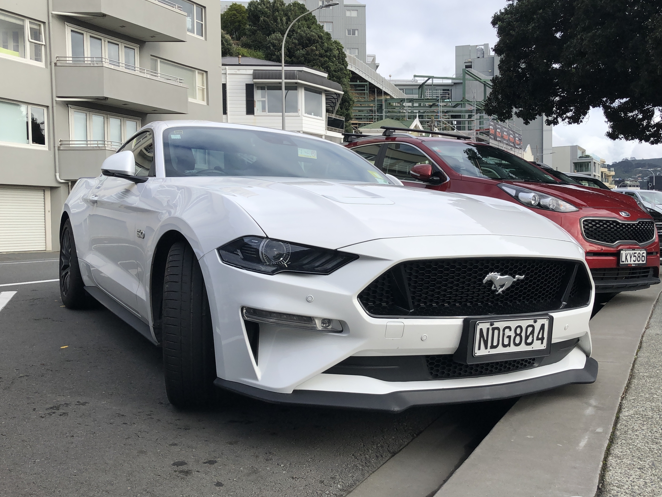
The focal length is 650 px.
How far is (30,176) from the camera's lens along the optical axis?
70.1 ft

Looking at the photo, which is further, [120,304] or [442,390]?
[120,304]

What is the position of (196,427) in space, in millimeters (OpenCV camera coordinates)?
(-591, 787, 2875)

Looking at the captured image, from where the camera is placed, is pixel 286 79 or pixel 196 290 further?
pixel 286 79

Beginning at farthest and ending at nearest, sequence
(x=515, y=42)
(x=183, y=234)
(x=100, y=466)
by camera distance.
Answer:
(x=515, y=42)
(x=183, y=234)
(x=100, y=466)

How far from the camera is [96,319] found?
522 cm

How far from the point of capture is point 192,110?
28271mm

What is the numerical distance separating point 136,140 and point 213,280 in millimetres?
2596

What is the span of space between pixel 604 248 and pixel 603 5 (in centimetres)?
1012

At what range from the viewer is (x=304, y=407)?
2532mm

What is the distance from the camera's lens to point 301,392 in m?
2.45

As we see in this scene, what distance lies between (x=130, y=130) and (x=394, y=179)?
75.3 ft

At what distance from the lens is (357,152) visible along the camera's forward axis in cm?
775

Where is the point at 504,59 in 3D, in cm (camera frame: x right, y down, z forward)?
(462, -503, 1731)

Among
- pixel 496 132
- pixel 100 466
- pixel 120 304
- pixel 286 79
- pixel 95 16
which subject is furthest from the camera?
pixel 496 132

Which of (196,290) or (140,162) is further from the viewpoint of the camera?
(140,162)

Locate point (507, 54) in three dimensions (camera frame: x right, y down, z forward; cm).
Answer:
(467, -514, 1720)

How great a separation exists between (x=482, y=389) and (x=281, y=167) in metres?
1.97

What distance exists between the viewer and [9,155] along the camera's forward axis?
67.7 feet

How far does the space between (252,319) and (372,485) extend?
76 cm

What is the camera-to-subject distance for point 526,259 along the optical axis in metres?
2.84

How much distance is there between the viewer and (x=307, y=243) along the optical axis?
2512 millimetres

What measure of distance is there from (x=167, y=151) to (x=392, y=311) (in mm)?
2019
